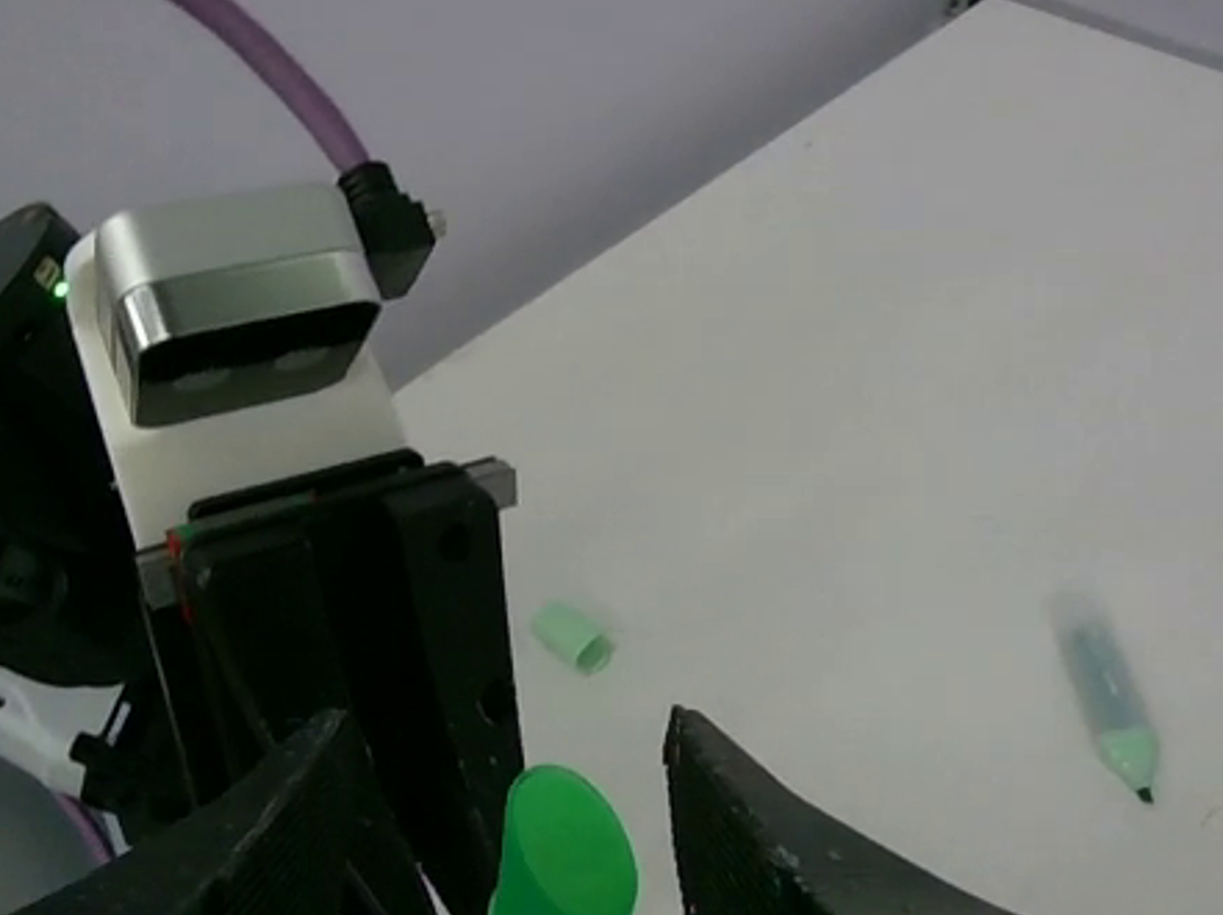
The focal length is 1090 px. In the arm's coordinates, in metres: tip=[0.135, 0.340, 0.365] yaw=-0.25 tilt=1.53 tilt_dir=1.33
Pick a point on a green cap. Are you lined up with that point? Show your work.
Green cap: pixel (564, 896)
Where the gripper would land, going straight down: (519, 762)
Gap right in the image ≈ 0.004 m
Gap up in the image ≈ -0.017 m
Image right, in the arm's axes = (cos(yaw), sin(yaw)) = (cos(-0.25), sin(-0.25)) = (0.969, -0.247)
Image up, in the arm's axes = (-sin(yaw), cos(yaw)) = (0.247, 0.969)
Move = gap right × image right + gap up × image up = 0.004 × (0.969, -0.247) + (-0.017) × (0.247, 0.969) = (0.000, -0.017) m
Goal = tip + move = (0.135, 0.340) + (0.000, -0.017) = (0.135, 0.323) m
Length of the move = √(0.000² + (-0.017)²) = 0.017 m
Lined up (within 0.02 m)? 0.017 < 0.02, so yes
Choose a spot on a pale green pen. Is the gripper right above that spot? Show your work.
Pale green pen: pixel (1099, 675)
Where the gripper would land, going straight down: (519, 762)
Gap right in the image ≈ 0.167 m
Gap up in the image ≈ 0.186 m
Image right, in the arm's axes = (cos(yaw), sin(yaw)) = (cos(-0.25), sin(-0.25)) = (0.969, -0.247)
Image up, in the arm's axes = (-sin(yaw), cos(yaw)) = (0.247, 0.969)
Move = gap right × image right + gap up × image up = 0.167 × (0.969, -0.247) + 0.186 × (0.247, 0.969) = (0.208, 0.139) m
Goal = tip + move = (0.135, 0.340) + (0.208, 0.139) = (0.343, 0.479) m
Length of the move = √(0.208² + 0.139²) = 0.250 m
Lined up (within 0.02 m)? 0.250 ≥ 0.02, so no
